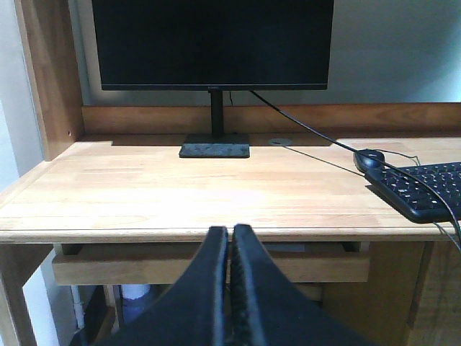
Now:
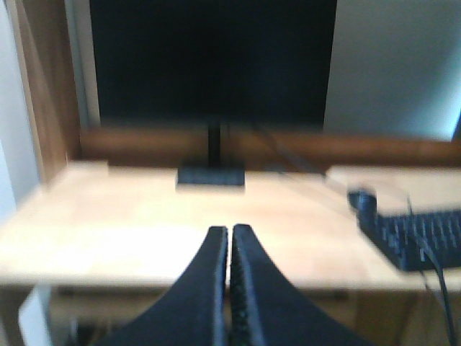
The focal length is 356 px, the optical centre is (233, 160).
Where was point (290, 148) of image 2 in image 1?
[295, 120]
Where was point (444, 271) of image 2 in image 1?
[457, 218]
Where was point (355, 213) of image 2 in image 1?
[363, 173]
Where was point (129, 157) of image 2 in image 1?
[132, 133]
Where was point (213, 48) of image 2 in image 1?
[213, 11]
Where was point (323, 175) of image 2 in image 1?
[329, 140]
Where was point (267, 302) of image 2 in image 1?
on the gripper
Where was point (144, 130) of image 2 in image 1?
[146, 105]
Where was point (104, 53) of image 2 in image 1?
[103, 21]
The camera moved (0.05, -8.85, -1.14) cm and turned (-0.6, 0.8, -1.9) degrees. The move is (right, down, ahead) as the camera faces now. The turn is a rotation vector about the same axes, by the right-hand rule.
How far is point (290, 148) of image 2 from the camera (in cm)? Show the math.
Same point in image 1: (295, 120)
Lens distortion: small
Without the rotation = (295, 120) rotated by (0.6, -0.8, 1.9) degrees = (291, 118)
Disparity in y = 118 − 148 = -30 px
Pixels from centre = 118 − 160 = -42 px
Depth = (focal length × move down − pixels from centre × move ahead) ÷ disparity = (356 × (-8.85) − (-42) × (-1.14)) ÷ (-30) = (-3150.6 − 47.88) ÷ (-30) = -3198.48 ÷ (-30) = 106.6 cm
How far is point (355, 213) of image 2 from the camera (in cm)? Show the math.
Same point in image 1: (363, 173)
Lens distortion: small
Without the rotation = (363, 173) rotated by (0.6, -0.8, 1.9) degrees = (357, 173)
Disparity in y = 173 − 213 = -40 px
Pixels from centre = 173 − 160 = 13 px
Depth = (focal length × move down − pixels from centre × move ahead) ÷ disparity = (356 × (-8.85) − 13 × (-1.14)) ÷ (-40) = (-3150.6 − (-14.82)) ÷ (-40) = -3135.78 ÷ (-40) = 78.4 cm
